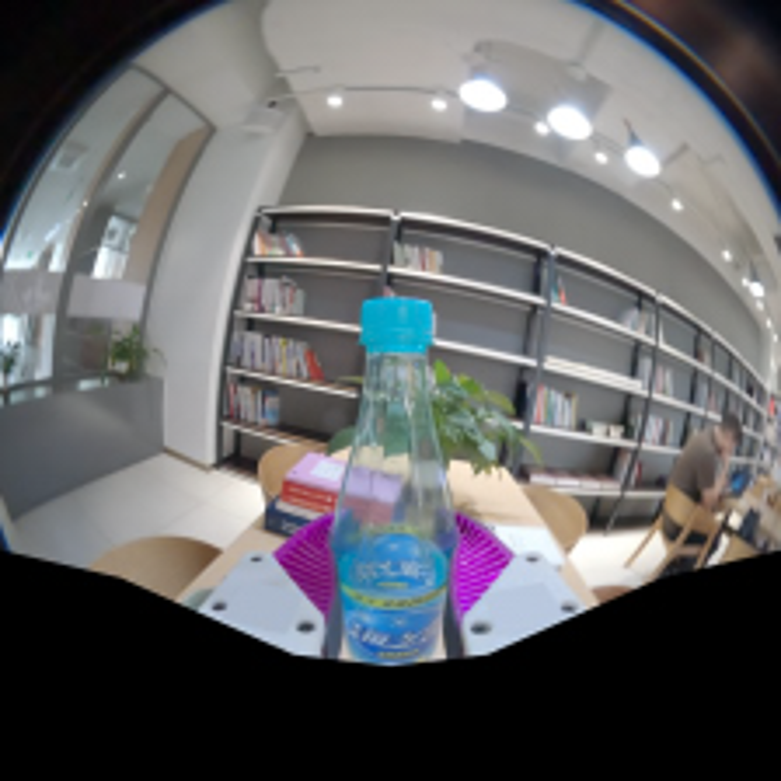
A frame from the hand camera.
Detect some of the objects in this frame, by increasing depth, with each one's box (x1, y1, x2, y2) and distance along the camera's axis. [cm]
book: [265, 499, 310, 537]; 49.1 cm
wooden chair: [523, 485, 589, 551]; 85.4 cm
wooden chair: [258, 446, 321, 502]; 91.3 cm
bookshelf: [216, 206, 771, 530]; 203.1 cm

